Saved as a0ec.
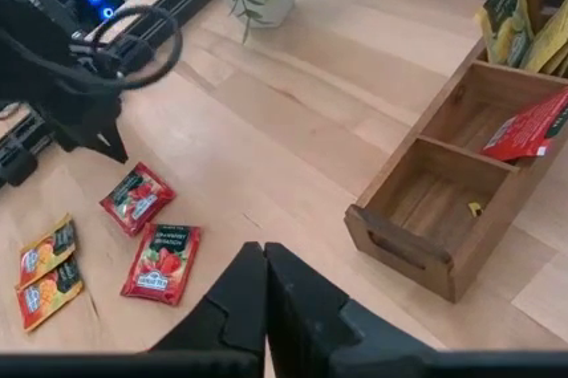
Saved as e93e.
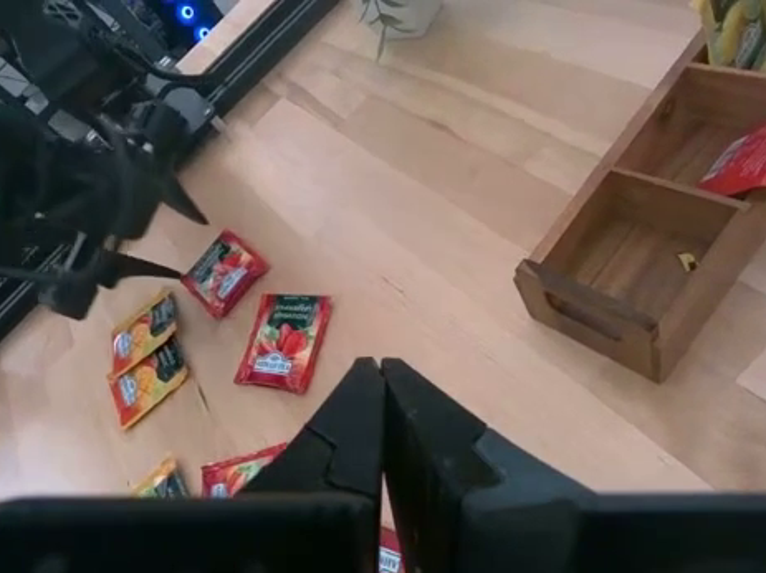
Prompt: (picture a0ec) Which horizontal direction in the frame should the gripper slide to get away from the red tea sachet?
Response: left

